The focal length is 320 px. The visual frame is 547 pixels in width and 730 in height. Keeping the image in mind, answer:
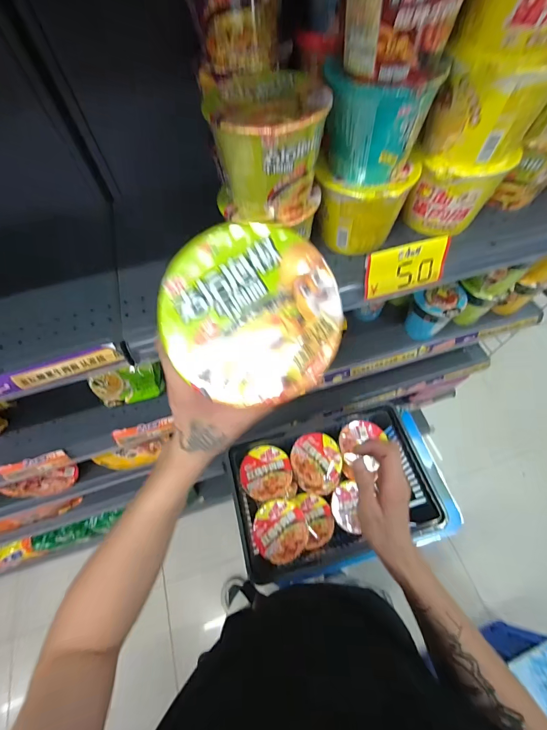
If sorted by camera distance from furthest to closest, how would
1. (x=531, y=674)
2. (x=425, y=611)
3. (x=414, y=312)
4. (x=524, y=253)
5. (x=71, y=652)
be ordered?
(x=531, y=674), (x=414, y=312), (x=524, y=253), (x=425, y=611), (x=71, y=652)

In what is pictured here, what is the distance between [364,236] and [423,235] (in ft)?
0.410

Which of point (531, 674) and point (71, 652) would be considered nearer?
point (71, 652)

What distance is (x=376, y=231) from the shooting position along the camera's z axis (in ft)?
1.549

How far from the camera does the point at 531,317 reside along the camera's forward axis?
799 mm

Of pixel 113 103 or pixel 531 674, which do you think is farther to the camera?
pixel 531 674

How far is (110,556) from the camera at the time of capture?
0.316 meters

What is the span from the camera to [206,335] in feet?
0.776

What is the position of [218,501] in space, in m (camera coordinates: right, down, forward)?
(-0.237, 0.589, 1.386)

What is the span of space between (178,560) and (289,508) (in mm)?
821

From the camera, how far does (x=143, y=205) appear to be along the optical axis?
60.5cm

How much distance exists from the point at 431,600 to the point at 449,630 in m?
0.030

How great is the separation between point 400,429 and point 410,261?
512 mm

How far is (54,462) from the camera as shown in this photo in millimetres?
673

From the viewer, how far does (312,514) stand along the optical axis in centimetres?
88.2

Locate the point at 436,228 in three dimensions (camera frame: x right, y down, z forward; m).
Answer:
(0.260, -0.218, 0.512)

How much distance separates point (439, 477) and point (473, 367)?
0.374 meters

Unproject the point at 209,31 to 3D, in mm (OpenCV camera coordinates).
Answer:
(-73, -378, 365)

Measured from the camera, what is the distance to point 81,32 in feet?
1.391

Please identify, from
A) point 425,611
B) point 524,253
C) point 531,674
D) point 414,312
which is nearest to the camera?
point 425,611

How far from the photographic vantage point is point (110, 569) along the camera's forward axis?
1.030 ft

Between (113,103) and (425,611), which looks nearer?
(425,611)

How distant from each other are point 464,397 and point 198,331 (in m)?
2.505
